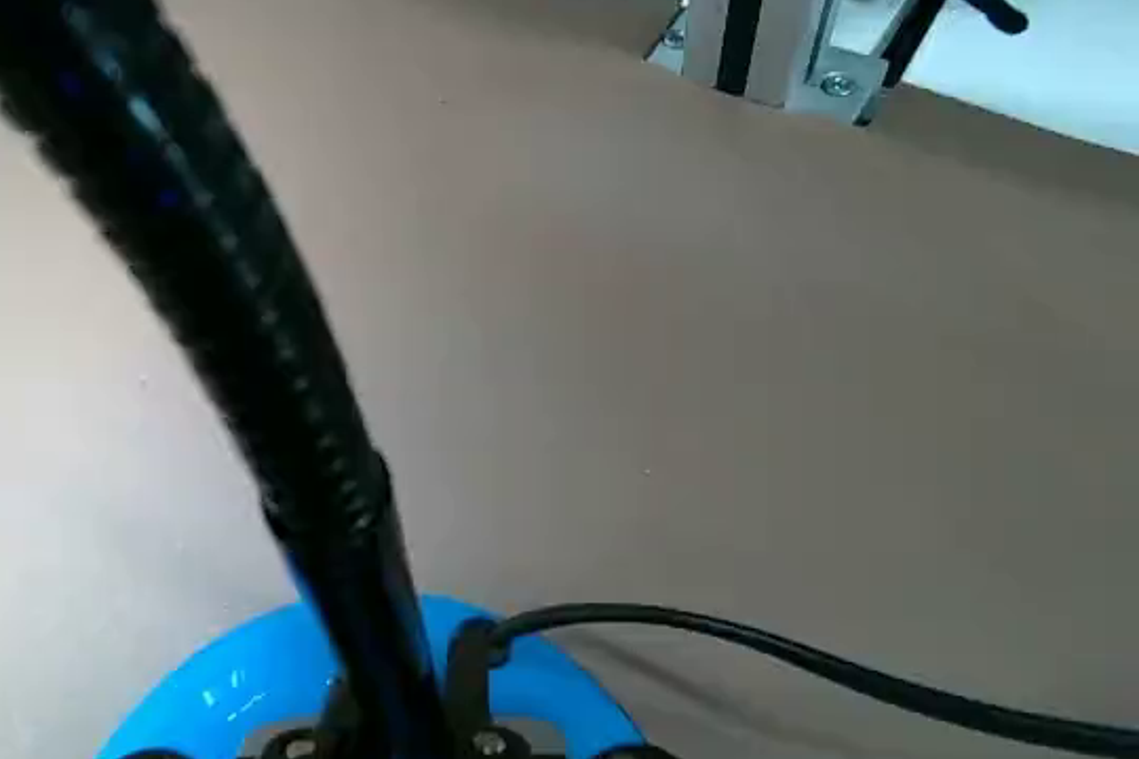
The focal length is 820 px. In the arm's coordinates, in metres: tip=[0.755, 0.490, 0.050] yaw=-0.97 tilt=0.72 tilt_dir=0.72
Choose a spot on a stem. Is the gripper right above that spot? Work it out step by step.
Stem: pixel (355, 620)
Going straight down, the gripper lands at: (422, 673)
Offset right in the picture ≈ 0.005 m (measured parallel to the ground, though from here the point appears left of the landing spot)
Offset up in the picture ≈ -0.013 m (measured parallel to the ground, though from here the point appears above the landing spot)
Picture right, in the arm's axes = (cos(yaw), sin(yaw)) = (cos(-0.97), sin(-0.97)) = (0.565, -0.825)
Picture up, in the arm's axes = (-sin(yaw), cos(yaw)) = (0.825, 0.565)
Move = offset right × picture right + offset up × picture up = 0.005 × (0.565, -0.825) + (-0.013) × (0.825, 0.565) = (-0.008, -0.011) m
Goal = tip + move = (0.755, 0.490) + (-0.008, -0.011) = (0.747, 0.479) m
Length of the move = √((-0.008)² + (-0.011)²) = 0.014 m
Lined up (within 0.02 m)? 0.014 < 0.02, so yes
